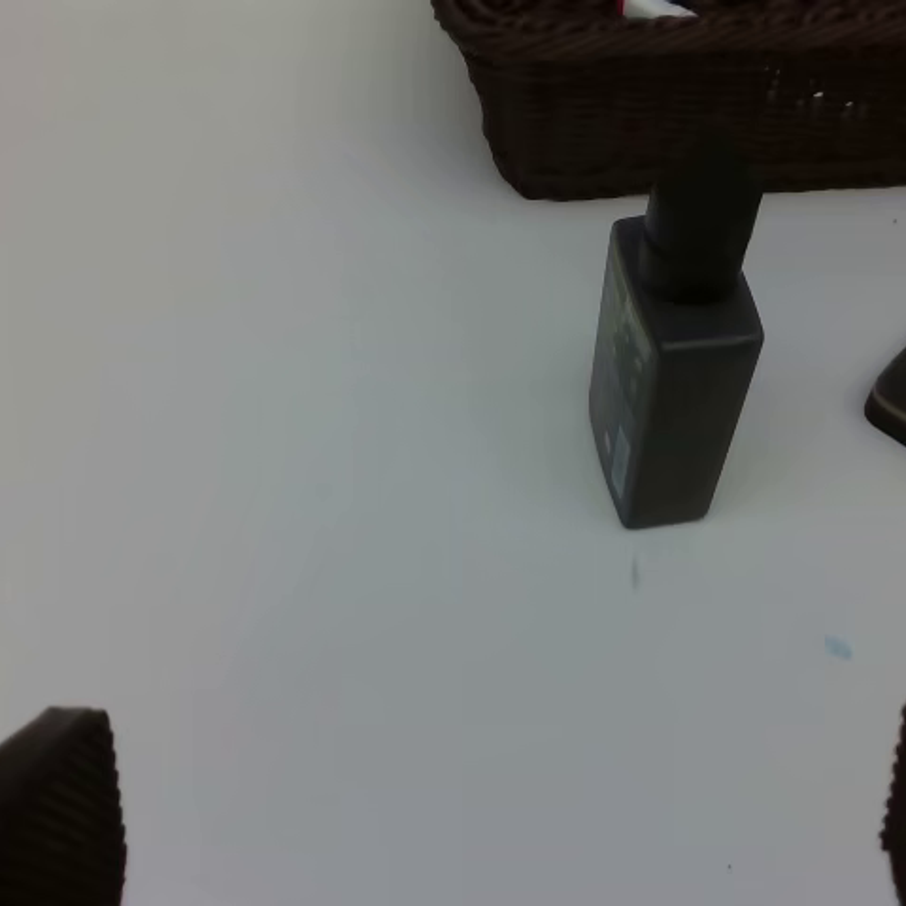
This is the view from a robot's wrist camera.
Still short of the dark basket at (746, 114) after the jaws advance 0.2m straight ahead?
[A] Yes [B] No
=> [A] Yes
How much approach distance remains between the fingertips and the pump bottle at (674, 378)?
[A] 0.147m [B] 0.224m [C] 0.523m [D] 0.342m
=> [B] 0.224m
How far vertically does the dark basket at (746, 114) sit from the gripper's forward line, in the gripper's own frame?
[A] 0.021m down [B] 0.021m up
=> [B] 0.021m up
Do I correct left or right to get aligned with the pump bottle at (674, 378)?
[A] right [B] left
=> [A] right
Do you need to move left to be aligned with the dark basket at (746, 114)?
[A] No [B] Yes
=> [A] No
